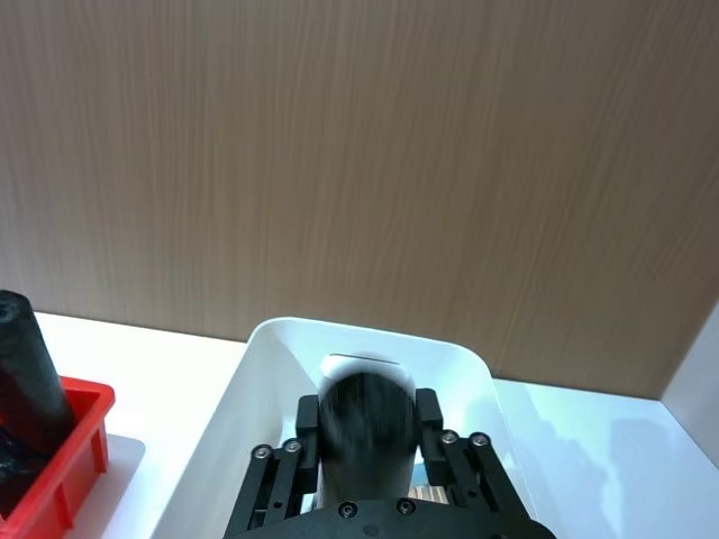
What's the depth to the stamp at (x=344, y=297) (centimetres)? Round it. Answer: not found
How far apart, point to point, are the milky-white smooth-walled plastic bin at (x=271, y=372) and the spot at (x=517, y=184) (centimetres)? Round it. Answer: 29
